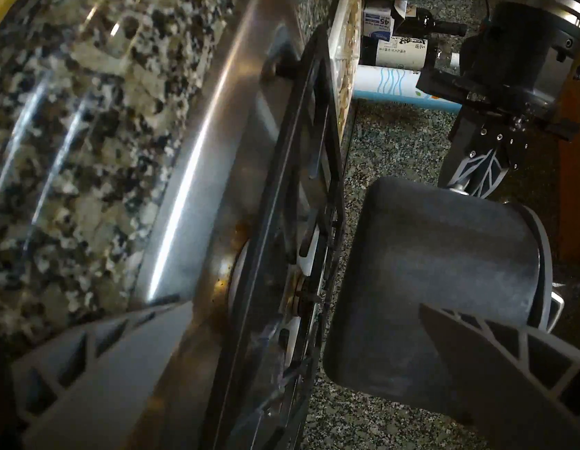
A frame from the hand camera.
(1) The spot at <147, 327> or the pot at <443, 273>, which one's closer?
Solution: Closer: the spot at <147, 327>
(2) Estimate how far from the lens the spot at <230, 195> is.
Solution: The camera is 0.168 m from the spot at <230, 195>.
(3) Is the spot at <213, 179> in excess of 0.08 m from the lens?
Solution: Yes
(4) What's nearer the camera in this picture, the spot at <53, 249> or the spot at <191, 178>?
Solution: The spot at <53, 249> is nearer the lens.
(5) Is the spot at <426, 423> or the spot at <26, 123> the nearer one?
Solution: The spot at <26, 123> is the nearer one.
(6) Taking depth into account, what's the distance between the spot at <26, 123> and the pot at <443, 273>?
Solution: Around 0.174 m.
